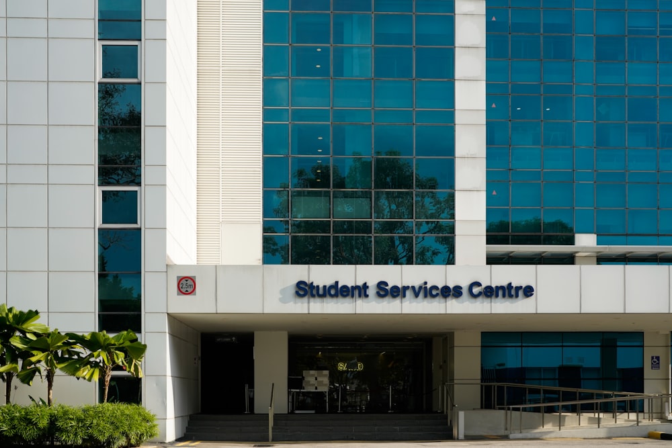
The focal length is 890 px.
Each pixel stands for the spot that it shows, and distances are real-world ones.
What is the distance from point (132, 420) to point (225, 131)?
12.6m

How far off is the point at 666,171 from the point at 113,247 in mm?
21938

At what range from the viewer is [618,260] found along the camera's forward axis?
34.8 m

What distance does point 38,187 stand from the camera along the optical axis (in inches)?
960

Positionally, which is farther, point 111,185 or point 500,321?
point 500,321

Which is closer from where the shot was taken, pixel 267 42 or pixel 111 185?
pixel 111 185

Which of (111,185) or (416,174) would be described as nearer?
(111,185)

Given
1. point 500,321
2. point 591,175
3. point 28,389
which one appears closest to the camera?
point 28,389

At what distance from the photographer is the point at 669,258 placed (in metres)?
35.2

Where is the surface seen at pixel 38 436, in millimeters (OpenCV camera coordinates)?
(-7194, 5137, 21438)

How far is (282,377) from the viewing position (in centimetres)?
3344

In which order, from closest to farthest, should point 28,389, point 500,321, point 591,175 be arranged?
point 28,389 → point 500,321 → point 591,175

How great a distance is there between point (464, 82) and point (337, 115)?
4732 millimetres

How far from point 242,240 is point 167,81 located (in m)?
7.88

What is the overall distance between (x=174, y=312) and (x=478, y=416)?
41.3 ft

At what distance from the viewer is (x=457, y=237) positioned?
31.5 m

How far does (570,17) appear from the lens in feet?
114

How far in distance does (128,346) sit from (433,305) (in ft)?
29.6

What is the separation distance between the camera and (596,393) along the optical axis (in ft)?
112

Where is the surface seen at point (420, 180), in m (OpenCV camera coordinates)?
(3.01, -1.56, 31.59)

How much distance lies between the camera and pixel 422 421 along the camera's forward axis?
99.8ft

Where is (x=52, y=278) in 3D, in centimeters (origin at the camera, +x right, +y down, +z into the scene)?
(-773, 148, 2412)

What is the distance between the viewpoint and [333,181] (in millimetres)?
31484
